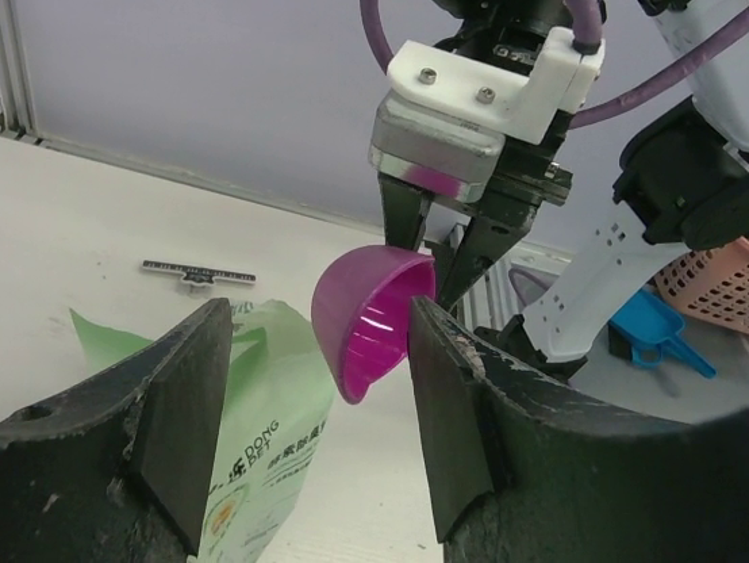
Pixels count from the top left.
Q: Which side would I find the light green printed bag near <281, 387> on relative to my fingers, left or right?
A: left
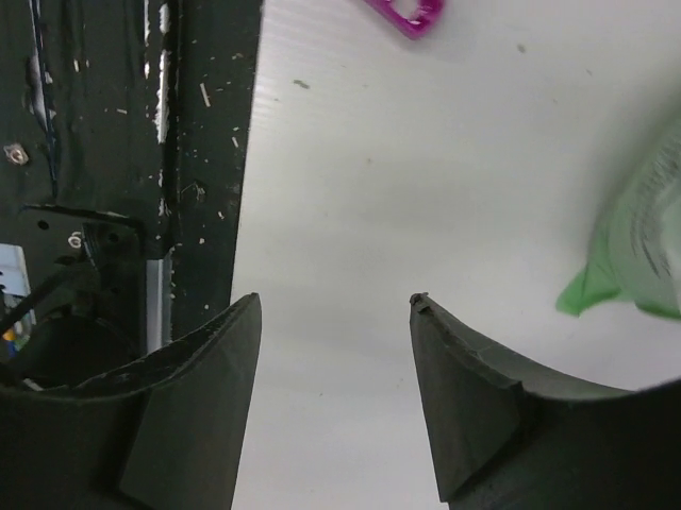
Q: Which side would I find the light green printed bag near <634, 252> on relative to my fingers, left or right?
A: right
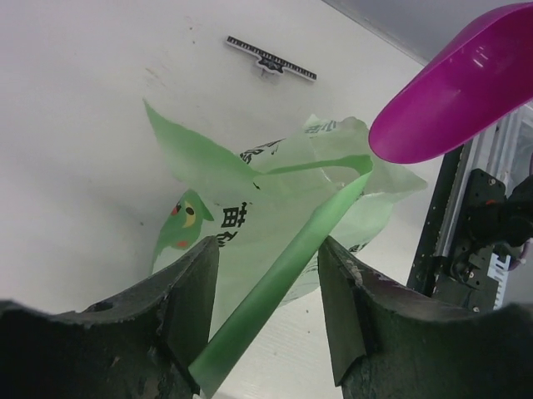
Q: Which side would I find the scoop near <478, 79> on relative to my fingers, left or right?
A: right
